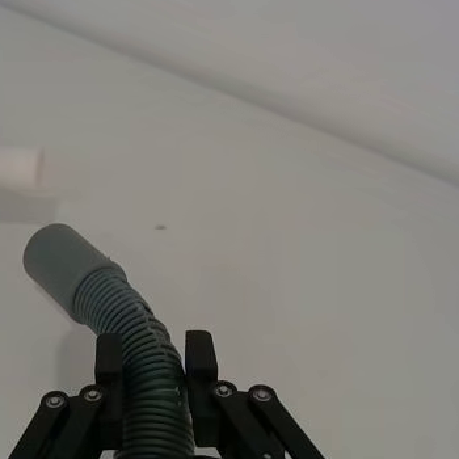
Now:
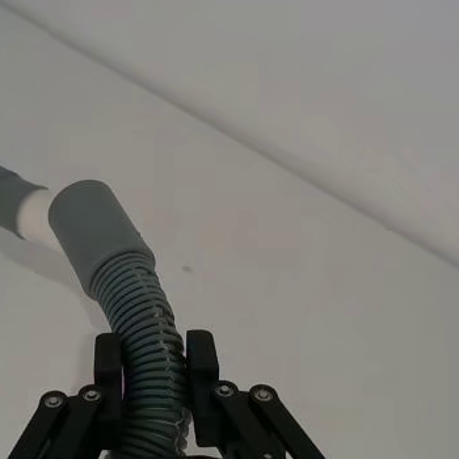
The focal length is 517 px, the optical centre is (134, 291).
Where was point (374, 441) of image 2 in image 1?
[413, 399]
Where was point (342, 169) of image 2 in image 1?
[318, 91]
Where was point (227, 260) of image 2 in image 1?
[199, 206]
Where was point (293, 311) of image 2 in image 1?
[287, 256]
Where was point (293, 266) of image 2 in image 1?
[278, 205]
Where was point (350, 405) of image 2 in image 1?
[377, 360]
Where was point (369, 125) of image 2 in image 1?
[346, 28]
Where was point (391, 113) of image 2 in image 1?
[372, 6]
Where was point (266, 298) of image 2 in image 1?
[253, 245]
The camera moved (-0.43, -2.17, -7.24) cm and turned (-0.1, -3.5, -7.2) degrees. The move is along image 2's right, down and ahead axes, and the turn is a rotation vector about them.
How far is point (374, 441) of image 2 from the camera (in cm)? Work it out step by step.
In image 1: (413, 399)
Lens distortion: small
Without the rotation = (413, 399) rotated by (0.1, 3.5, 7.2) degrees = (438, 439)
Parallax in x = 438 - 374 = 64 px
Pixels from centre = 438 - 134 = 304 px
Depth = (focal length * move right - pixels from centre * move ahead) / parallax = (517 * (-0.43) - 304 * (-7.24)) / 64 = (-222.31 - (-2200.96)) / 64 = 1978.65 / 64 = 30.9 cm
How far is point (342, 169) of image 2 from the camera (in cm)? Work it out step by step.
In image 1: (318, 91)
Lens distortion: small
Without the rotation = (318, 91) rotated by (0.1, 3.5, 7.2) degrees = (379, 112)
Parallax in y = 112 - 169 = -57 px
Pixels from centre = 112 - 291 = -179 px
Depth = (focal length * move down - pixels from centre * move ahead) / parallax = (517 * (-2.17) - (-179) * (-7.24)) / (-57) = (-1121.89 - 1295.96) / (-57) = -2417.85 / (-57) = 42.4 cm
